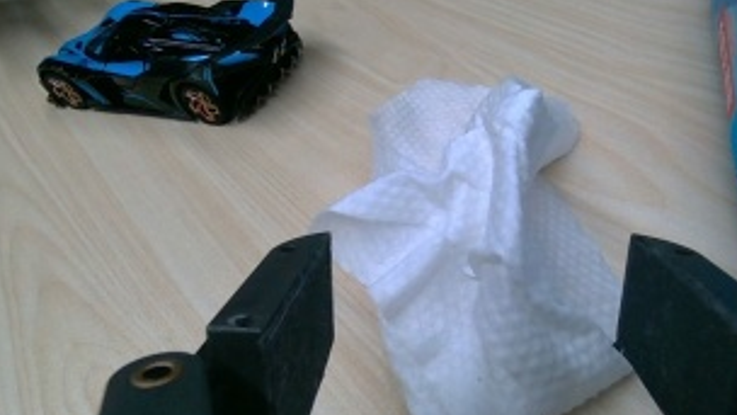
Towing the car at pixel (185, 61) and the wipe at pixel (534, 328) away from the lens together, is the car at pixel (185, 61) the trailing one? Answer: no
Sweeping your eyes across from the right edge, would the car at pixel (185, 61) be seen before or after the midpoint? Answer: after
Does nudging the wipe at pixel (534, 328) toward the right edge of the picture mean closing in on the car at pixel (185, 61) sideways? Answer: no
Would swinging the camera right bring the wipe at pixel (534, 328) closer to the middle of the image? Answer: yes
